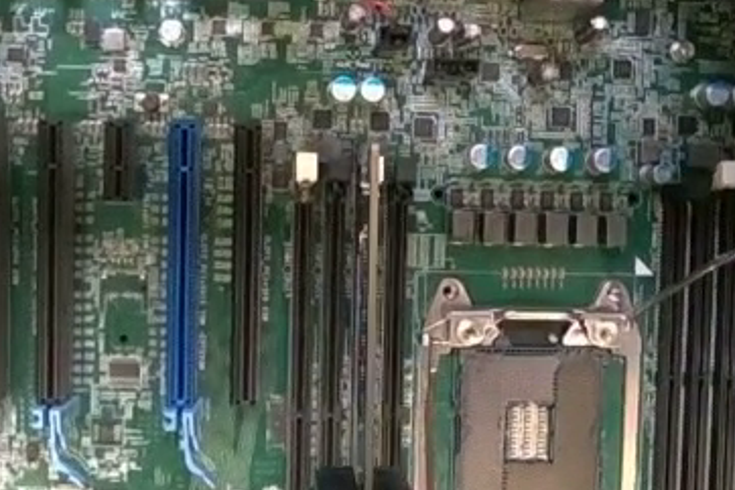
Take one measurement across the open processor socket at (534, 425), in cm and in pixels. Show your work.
Physical span: about 7.7 cm
Edge pixels: (415, 424), (638, 426)
Apparent span = sqrt((638 - 415)^2 + (426 - 424)^2) = 223 px
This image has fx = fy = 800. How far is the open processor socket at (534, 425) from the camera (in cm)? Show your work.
Distance = focal length * physical span / apparent span = 800 * 7.7 / 223 = 27.6 cm
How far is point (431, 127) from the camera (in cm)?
26.3
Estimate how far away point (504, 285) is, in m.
0.27
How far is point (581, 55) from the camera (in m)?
0.27
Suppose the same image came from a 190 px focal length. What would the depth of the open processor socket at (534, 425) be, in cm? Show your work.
Distance = focal length * physical span / apparent span = 190 * 7.7 / 223 = 6.6 cm
